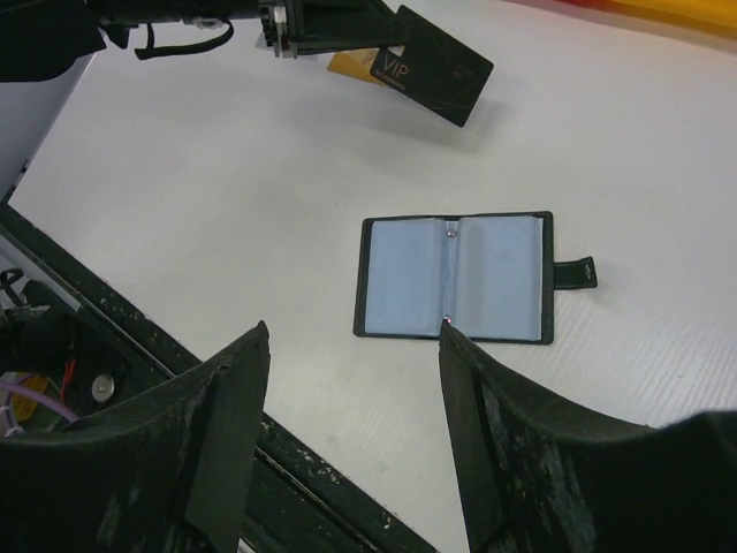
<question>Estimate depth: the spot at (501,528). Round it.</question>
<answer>About 8 cm</answer>
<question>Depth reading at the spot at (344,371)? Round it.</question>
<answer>About 38 cm</answer>
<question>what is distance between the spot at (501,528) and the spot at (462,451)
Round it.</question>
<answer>About 3 cm</answer>
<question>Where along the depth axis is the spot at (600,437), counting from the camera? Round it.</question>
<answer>About 6 cm</answer>
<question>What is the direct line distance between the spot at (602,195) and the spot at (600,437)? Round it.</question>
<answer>About 33 cm</answer>
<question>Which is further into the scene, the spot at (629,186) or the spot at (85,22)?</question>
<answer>The spot at (629,186)</answer>
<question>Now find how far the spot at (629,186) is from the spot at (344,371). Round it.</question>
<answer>About 27 cm</answer>
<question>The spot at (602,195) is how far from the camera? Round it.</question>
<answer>About 34 cm</answer>
